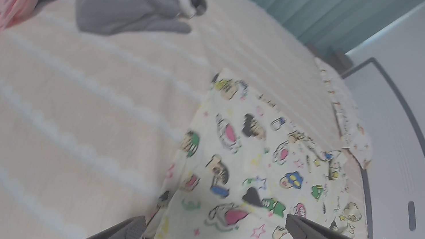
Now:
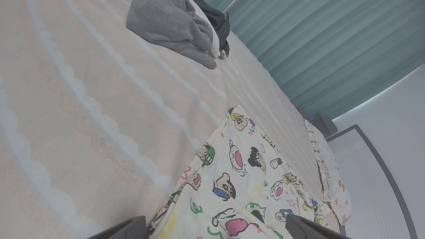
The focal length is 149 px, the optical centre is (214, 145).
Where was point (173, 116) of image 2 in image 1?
[147, 114]
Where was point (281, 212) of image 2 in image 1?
[287, 176]
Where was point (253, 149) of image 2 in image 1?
[247, 116]
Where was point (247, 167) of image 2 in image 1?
[241, 139]
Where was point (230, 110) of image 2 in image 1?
[214, 78]
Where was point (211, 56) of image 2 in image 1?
[185, 17]
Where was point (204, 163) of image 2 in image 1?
[188, 155]
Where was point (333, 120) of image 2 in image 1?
[347, 54]
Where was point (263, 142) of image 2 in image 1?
[260, 104]
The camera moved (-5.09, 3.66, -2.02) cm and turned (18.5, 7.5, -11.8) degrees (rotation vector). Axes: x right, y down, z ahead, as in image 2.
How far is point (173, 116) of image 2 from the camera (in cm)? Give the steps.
Same point in image 1: (147, 114)
Lens distortion: too large to triangulate
Estimated depth: about 19.5 cm
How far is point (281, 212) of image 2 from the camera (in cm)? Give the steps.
Same point in image 1: (287, 176)
Lens distortion: too large to triangulate
Estimated depth: about 26.5 cm
